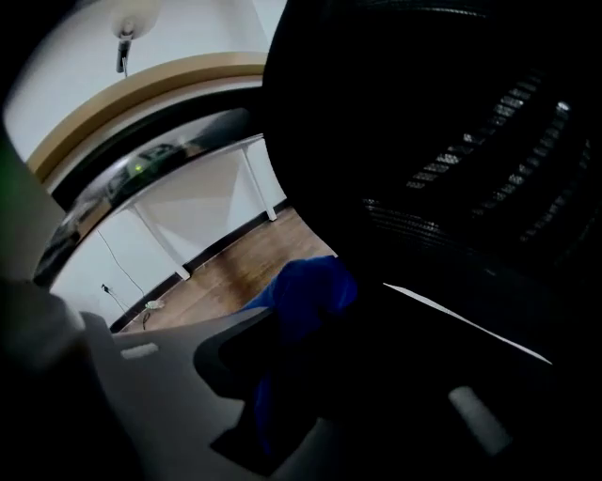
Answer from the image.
**Can you tell how far the spot at pixel x=169, y=235 is from the camera? No need to be exact.**
Close to 0.83 m.

**please estimate depth for the spot at pixel x=221, y=162
No need to be exact.**
About 0.91 m from the camera.

**Is the spot at pixel x=221, y=282 in front of the spot at pixel x=262, y=193, as seen from the camera?**
Yes

**How far is it from the spot at pixel x=221, y=162 over to the spot at pixel x=262, y=193? No need to be exact.**
Roughly 0.42 m in a straight line.

**Is the spot at pixel x=286, y=217 located more distant from the camera compared to the spot at pixel x=168, y=242?**
Yes

